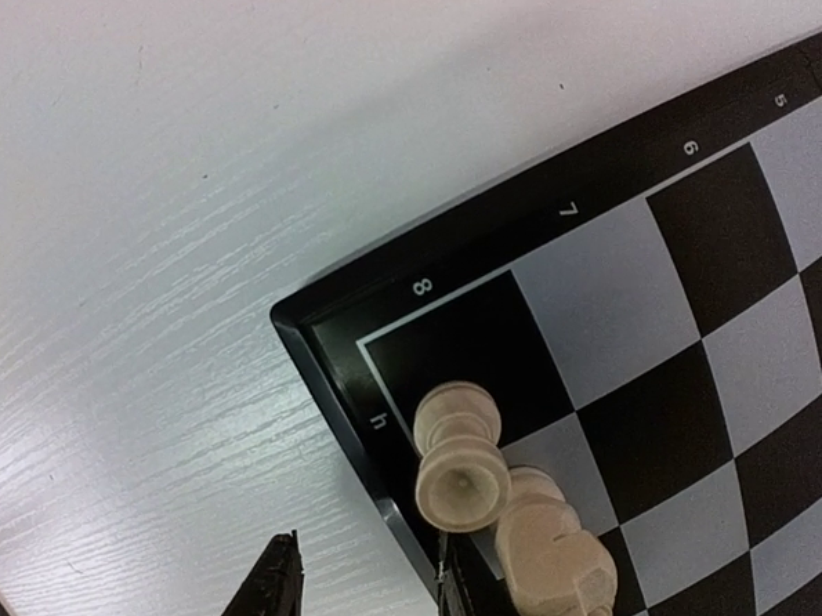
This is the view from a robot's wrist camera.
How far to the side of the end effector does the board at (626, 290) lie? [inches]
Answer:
2.0 inches right.
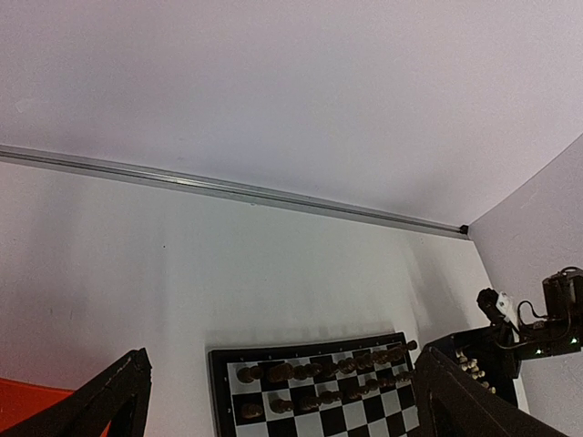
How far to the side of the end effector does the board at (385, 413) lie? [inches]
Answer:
5.0 inches right.
